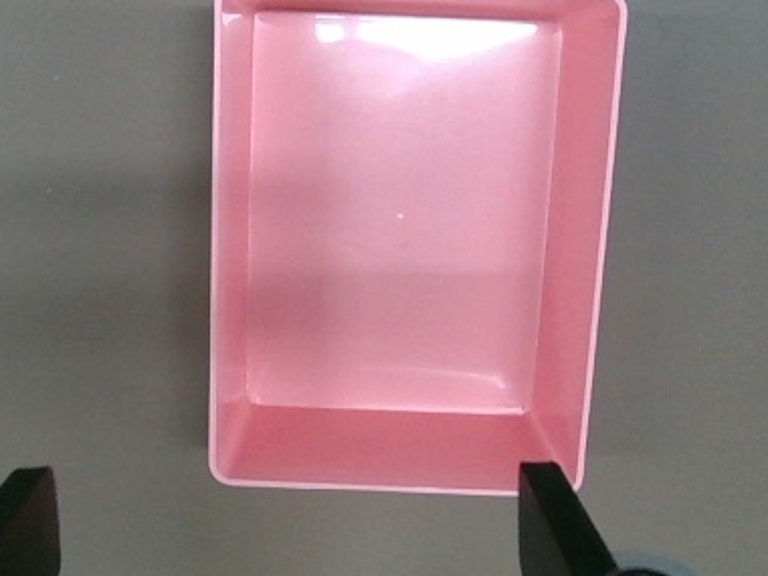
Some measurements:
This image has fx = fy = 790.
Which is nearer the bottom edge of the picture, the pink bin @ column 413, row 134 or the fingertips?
the fingertips
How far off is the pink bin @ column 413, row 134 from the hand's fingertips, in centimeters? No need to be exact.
42
